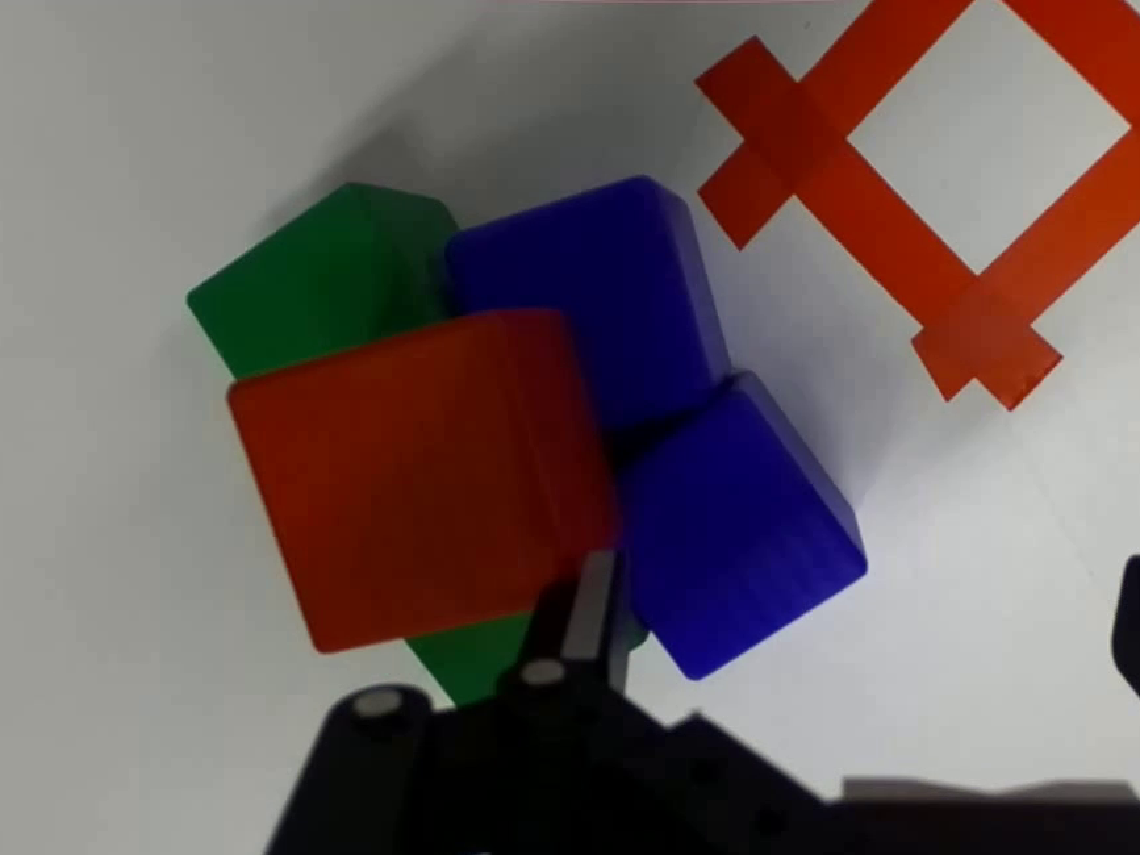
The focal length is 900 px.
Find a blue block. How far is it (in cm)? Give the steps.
Pixel: (744, 550)
Edge pixels: (659, 444), (788, 623)
Apparent span = √((788 - 659)² + (623 - 444)²) = 221 px
Actual span ≈ 4.9 cm
Depth = focal length · actual span / apparent span = 900 · 4.9 / 221 = 20.0 cm
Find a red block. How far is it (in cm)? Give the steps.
Pixel: (424, 445)
Edge pixels: (391, 339), (473, 621)
Apparent span = √((473 - 391)² + (621 - 339)²) = 294 px
Actual span ≈ 5.0 cm
Depth = focal length · actual span / apparent span = 900 · 5.0 / 294 = 15.3 cm
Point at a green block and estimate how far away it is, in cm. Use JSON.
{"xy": [335, 284], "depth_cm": 19.5}
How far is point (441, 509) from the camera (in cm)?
15.2
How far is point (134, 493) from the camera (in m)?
0.269
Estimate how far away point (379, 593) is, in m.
0.157
